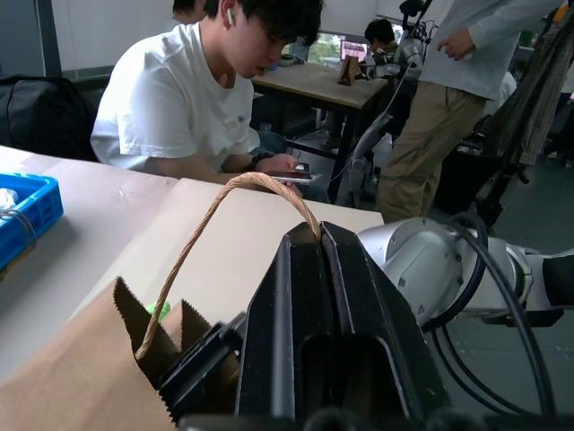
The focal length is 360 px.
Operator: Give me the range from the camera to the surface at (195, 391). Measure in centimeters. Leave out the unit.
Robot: 16.3
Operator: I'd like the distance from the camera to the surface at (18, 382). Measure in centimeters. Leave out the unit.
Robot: 15.3
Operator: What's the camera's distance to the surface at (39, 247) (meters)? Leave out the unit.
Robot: 0.419
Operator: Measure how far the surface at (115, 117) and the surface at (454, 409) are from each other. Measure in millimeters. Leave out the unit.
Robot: 864
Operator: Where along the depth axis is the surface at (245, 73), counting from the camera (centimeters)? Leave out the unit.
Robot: 79.6
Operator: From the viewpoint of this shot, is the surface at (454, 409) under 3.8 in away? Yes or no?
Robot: Yes.
